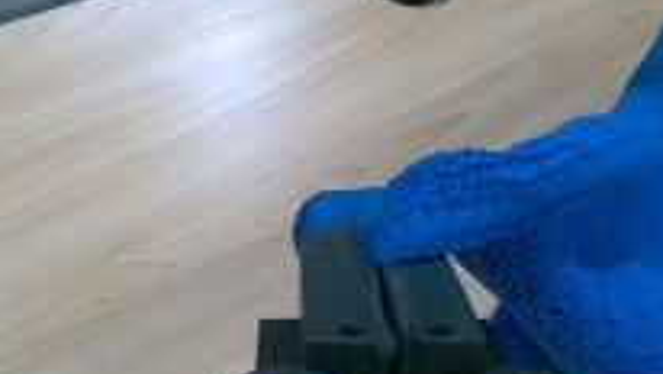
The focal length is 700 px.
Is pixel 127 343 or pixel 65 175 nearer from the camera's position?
pixel 127 343

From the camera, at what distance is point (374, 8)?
41.8 cm

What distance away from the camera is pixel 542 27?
1.391 feet

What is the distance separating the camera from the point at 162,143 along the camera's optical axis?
0.317m

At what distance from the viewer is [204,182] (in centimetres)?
30.3

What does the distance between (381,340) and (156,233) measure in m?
0.215

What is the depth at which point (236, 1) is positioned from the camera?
406 millimetres

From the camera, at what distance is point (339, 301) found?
8.5 cm

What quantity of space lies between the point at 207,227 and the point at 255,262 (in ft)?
0.087

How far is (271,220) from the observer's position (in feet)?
0.959

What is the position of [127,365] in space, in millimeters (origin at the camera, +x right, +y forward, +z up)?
(-72, 237, -63)

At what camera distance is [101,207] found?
0.285 metres

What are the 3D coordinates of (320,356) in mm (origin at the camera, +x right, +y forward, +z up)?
(-1, 76, -19)

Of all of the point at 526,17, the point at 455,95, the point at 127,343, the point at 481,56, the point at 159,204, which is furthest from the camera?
the point at 526,17

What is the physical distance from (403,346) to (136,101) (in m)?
0.282

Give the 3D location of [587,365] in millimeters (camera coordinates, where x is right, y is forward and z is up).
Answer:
(40, 111, -28)

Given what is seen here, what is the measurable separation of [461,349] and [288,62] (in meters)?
0.308

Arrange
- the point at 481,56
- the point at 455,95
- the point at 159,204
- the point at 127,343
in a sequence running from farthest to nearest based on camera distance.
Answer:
the point at 481,56 > the point at 455,95 > the point at 159,204 > the point at 127,343

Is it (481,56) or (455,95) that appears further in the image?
(481,56)

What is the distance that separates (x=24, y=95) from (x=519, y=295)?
286 millimetres

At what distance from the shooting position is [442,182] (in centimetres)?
10.7

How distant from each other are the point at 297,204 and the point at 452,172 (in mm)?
195
